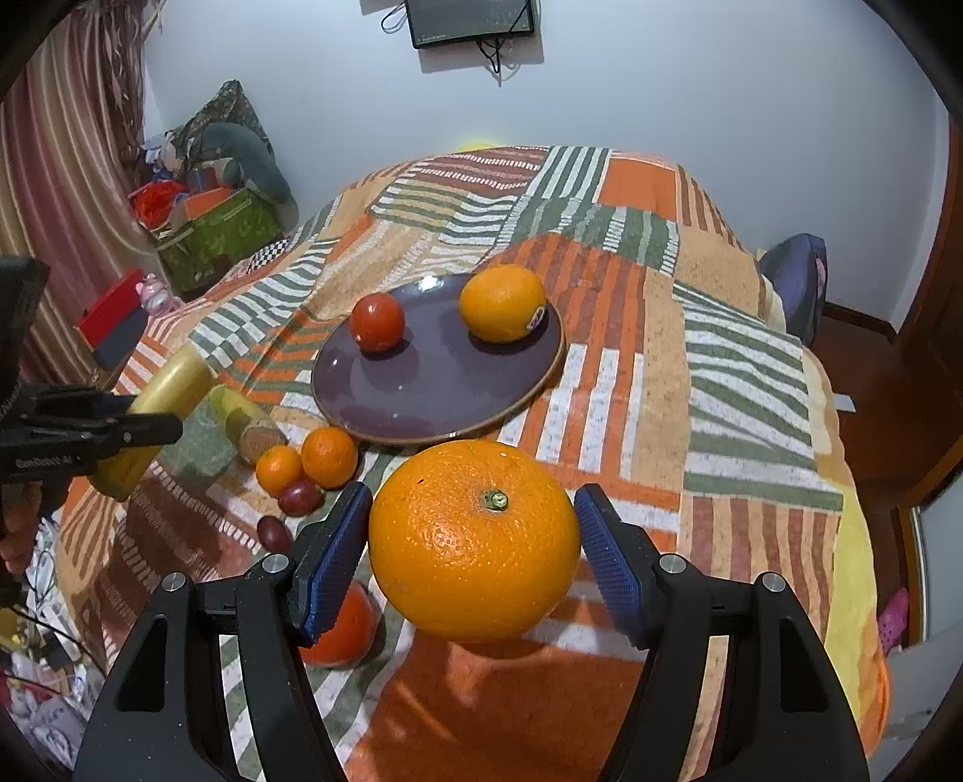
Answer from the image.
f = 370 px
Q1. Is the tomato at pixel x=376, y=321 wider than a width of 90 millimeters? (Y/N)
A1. N

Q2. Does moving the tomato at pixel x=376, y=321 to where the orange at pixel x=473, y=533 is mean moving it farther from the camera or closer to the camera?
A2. closer

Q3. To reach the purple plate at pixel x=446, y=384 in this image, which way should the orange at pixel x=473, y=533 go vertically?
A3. up

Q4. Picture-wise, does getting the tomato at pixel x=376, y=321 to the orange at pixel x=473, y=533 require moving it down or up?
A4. down

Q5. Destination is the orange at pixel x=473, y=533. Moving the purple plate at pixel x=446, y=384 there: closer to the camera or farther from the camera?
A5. closer

